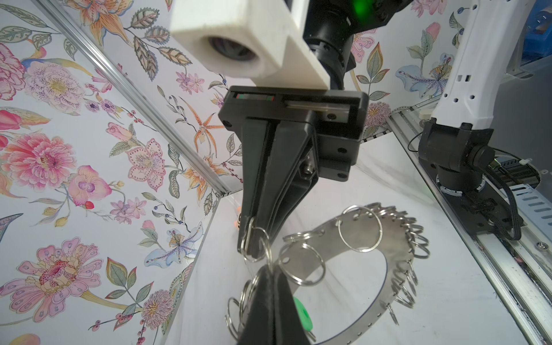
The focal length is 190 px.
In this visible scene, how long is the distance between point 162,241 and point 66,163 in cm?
33.1

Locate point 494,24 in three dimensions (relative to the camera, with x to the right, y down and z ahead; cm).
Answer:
(29.6, -17.9, 25.9)

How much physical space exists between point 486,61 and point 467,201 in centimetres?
22.5

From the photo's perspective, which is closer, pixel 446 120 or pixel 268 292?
pixel 268 292

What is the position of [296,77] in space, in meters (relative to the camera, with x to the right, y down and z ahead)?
(0.014, -0.050, 0.114)

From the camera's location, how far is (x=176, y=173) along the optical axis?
775 millimetres

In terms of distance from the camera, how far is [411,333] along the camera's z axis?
0.954ft

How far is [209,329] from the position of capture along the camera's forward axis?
1.548ft

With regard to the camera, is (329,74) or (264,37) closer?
(264,37)

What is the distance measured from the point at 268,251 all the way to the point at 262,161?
51 mm

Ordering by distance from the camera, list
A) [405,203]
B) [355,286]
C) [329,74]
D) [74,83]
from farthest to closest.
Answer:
[74,83]
[405,203]
[355,286]
[329,74]

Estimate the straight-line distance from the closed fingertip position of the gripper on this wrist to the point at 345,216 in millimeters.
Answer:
54

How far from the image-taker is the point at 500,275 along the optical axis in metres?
0.289

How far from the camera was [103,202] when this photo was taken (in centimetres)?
54.9

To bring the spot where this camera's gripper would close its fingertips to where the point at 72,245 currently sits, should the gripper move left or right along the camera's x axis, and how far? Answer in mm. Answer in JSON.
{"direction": "left", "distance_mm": 487}

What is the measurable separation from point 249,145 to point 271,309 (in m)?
0.085

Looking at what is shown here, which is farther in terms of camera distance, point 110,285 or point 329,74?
point 110,285

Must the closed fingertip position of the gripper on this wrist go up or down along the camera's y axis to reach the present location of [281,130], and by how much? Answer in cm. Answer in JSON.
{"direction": "up", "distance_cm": 7.2}

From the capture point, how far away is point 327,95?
0.121 meters

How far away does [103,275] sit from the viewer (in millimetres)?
503

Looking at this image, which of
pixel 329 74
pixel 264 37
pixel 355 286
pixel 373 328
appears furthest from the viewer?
pixel 355 286

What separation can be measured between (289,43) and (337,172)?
0.098m

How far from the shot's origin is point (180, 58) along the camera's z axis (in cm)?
61.2

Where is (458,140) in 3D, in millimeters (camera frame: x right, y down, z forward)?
(294, -41, 307)

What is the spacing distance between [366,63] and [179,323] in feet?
2.830

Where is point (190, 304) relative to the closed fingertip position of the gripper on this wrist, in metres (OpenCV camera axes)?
(-0.236, 0.316, 0.463)

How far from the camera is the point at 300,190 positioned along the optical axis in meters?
0.148
